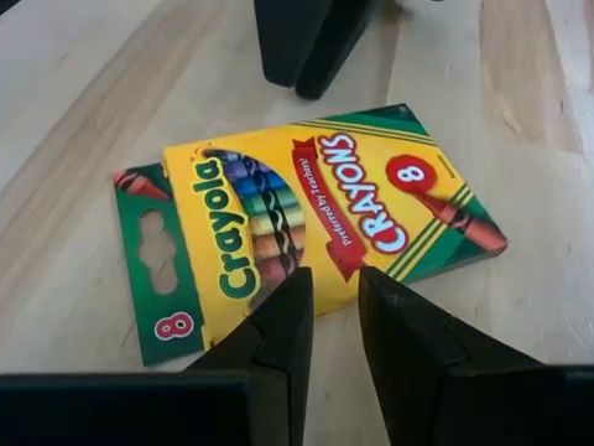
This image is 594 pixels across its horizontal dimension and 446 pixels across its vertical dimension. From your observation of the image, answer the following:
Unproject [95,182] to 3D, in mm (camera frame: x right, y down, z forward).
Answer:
(-69, -14, 139)

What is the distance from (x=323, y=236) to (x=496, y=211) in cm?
7.1

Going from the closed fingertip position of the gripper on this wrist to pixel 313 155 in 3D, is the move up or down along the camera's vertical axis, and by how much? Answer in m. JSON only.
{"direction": "up", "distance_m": 0.041}

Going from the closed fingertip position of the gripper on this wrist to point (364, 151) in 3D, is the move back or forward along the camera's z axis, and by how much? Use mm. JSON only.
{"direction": "forward", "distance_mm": 32}

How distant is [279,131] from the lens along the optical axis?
0.468 ft

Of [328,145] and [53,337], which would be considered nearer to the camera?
[53,337]

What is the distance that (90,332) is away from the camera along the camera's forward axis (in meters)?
0.111

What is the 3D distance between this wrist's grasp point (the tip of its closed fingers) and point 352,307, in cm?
1.5

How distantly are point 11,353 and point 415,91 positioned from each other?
17.7 centimetres

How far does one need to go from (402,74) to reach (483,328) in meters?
0.122

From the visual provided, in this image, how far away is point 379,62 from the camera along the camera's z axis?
0.191 meters

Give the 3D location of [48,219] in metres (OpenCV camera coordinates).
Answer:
(-0.079, -0.001, 0.129)

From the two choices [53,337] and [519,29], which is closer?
[53,337]

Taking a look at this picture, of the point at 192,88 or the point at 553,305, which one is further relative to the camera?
the point at 192,88

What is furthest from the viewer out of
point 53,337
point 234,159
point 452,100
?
point 452,100

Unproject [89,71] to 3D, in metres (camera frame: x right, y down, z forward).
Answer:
(-0.088, -0.065, 0.171)

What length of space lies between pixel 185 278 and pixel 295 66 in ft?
0.261

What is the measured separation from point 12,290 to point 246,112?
10.2cm

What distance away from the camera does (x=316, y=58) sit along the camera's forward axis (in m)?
0.164

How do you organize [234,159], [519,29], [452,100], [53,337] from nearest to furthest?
[53,337] < [234,159] < [452,100] < [519,29]

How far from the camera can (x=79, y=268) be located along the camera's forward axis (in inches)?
4.78

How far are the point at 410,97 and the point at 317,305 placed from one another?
114mm

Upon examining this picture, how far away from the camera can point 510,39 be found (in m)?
0.214

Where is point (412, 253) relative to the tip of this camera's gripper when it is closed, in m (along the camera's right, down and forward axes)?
(0.022, -0.009, 0.012)

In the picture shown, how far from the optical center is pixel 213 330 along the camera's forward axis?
0.105 metres

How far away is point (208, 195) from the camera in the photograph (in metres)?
0.126

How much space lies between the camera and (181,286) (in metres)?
0.114
